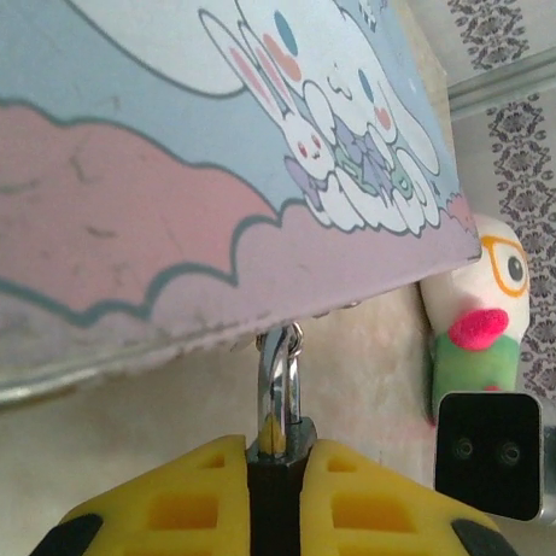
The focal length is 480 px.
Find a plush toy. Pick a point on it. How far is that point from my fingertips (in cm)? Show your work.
Where the fingertips would meet: at (277, 466), depth ≈ 9.4 cm
Plush toy: at (478, 304), depth ≈ 35.4 cm
Forward = object depth - fingertip depth = 35.4 - 9.4 = 26.0 cm
Right of the fingertips ≈ 15.3 cm
Down from the fingertips ≈ -2.6 cm
Straight-line distance = √(forward² + right² + down²) = √(26.0² + 15.3² + (-2.6)²) = 30.3 cm
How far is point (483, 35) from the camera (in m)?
0.606
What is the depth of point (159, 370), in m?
0.159
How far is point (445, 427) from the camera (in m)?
0.184
